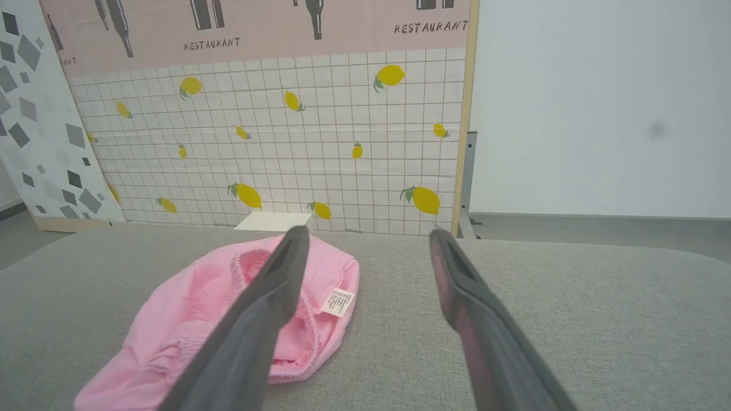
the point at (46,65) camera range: 84 cm
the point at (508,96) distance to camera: 83 cm
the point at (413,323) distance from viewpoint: 28 cm
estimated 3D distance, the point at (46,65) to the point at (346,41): 92 cm
